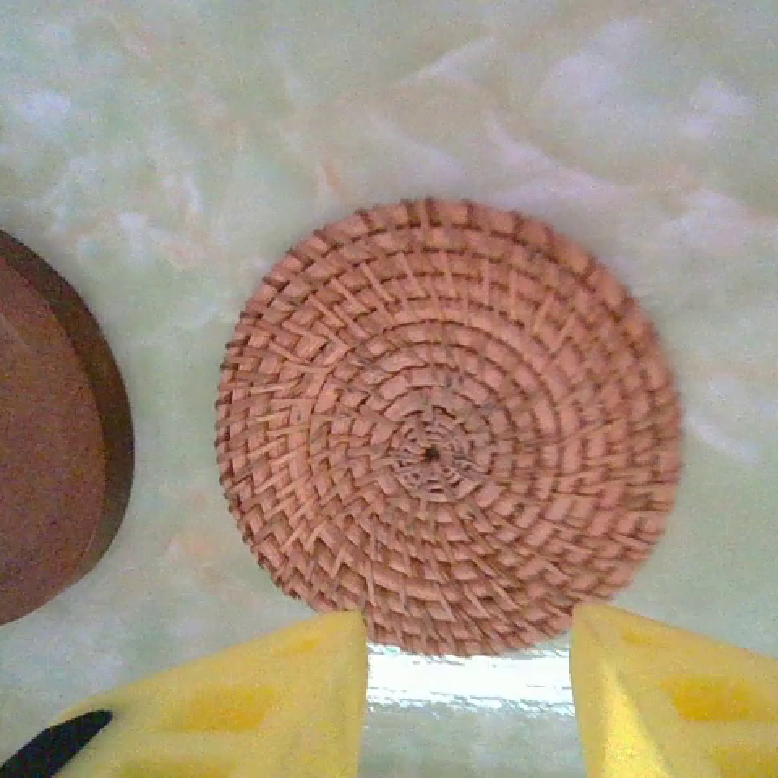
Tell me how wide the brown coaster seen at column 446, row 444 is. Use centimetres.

10.6 cm.

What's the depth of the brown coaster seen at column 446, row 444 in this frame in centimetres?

14.3 cm.

